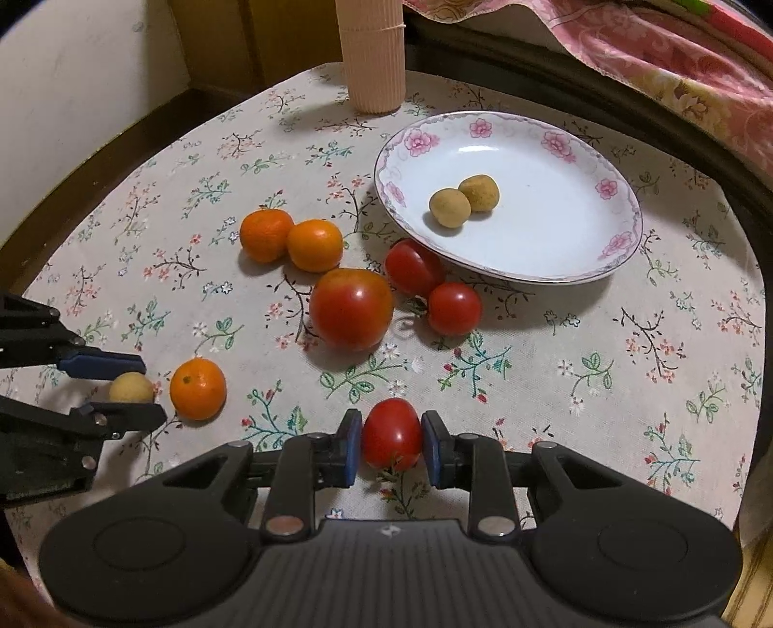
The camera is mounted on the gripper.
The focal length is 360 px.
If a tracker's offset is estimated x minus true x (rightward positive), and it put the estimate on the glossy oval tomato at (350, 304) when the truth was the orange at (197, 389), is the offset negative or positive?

positive

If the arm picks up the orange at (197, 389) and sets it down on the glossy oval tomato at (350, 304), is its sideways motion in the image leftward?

no

